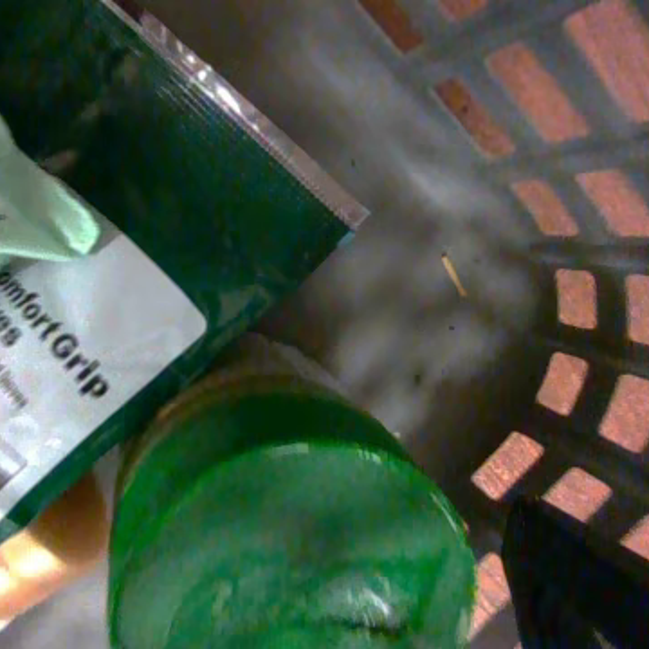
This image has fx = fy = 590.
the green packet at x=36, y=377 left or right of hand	Left.
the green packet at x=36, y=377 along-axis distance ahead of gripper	4 cm.
